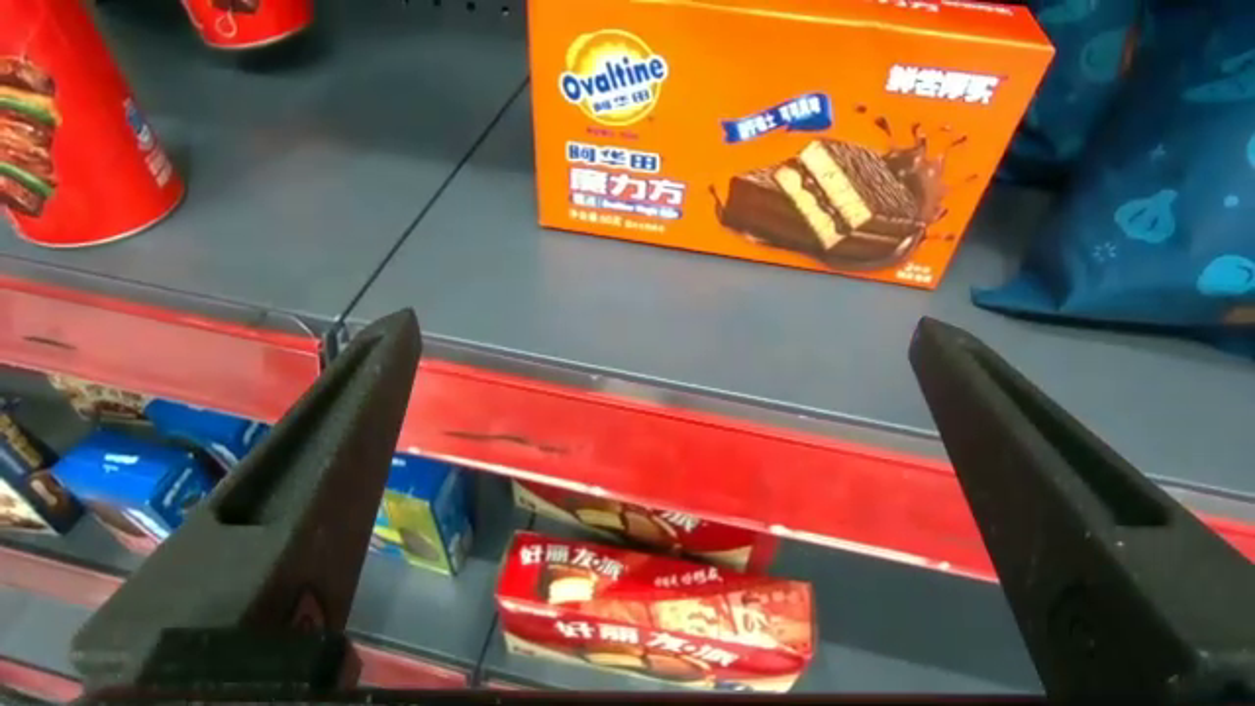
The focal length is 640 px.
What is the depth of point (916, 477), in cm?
22.6
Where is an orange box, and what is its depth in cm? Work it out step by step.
Pixel: (787, 136)
Edges: (534, 145), (1006, 145)
Size in pixels = 1006 - 534 = 472 px
Real size ~ 17.9 cm
Distance from the camera = focal length * real size / size in pixels = 640 * 17.9 / 472 = 24.3 cm
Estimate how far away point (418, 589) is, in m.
0.576
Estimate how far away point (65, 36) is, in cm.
24.2
